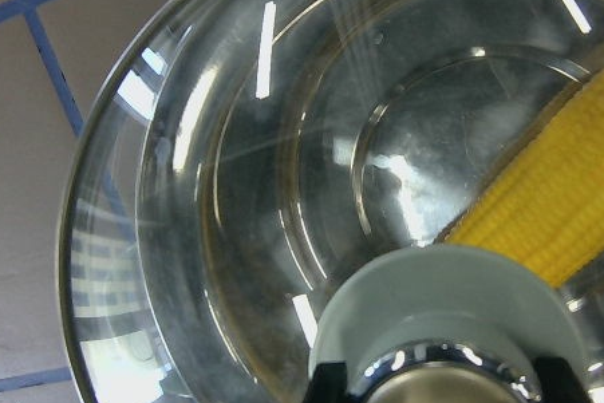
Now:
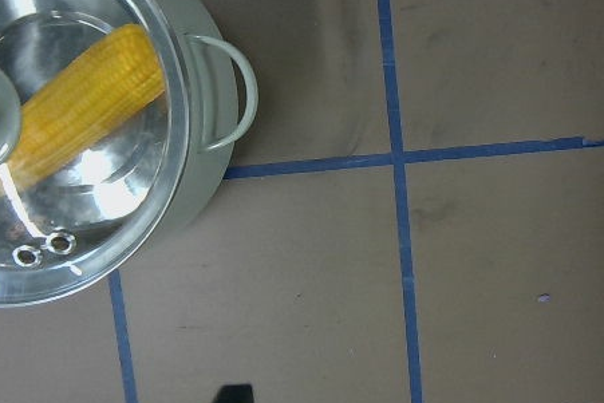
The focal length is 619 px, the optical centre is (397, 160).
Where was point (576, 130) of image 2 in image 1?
out of view
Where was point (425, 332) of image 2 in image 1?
out of view
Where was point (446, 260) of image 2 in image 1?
out of view
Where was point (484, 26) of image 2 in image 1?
out of view
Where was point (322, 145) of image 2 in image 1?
out of view
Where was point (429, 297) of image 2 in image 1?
out of view
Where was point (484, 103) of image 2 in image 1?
out of view
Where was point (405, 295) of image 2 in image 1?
out of view
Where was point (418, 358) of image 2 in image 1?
out of view
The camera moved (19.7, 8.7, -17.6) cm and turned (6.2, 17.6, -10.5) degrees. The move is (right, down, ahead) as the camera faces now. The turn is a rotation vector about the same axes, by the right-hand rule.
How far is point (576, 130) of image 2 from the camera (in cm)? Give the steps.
Match in image 1: out of view, so can't triangulate
Depth ≈ 51.2 cm
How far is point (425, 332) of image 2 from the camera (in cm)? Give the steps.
Match in image 1: out of view, so can't triangulate
Depth ≈ 53.1 cm
